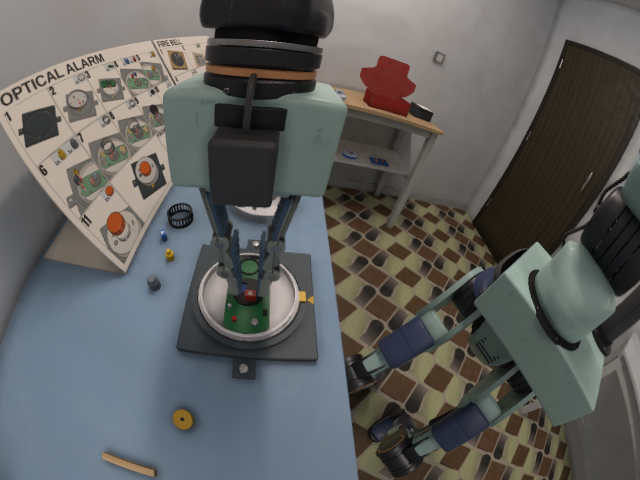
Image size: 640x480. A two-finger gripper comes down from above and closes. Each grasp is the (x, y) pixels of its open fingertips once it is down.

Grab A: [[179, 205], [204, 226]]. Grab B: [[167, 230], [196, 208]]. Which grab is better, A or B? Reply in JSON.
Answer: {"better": "B", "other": "blocked"}

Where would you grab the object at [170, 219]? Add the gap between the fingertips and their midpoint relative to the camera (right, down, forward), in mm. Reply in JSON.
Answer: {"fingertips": [[169, 231], [198, 211]], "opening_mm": 60, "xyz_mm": [-210, -30, 342]}

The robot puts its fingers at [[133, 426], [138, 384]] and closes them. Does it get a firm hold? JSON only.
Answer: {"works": false, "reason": "misses"}

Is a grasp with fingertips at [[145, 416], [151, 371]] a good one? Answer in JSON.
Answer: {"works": false, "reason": "misses"}

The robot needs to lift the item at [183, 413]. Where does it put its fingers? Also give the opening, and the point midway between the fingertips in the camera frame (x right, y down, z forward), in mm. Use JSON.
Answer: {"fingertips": [[184, 439], [187, 401]], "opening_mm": 41, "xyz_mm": [-128, 172, 167]}

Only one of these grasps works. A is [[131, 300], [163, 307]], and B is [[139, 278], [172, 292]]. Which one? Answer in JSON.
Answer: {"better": "B", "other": "misses"}

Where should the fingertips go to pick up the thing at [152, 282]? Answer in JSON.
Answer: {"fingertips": [[143, 292], [166, 278]]}

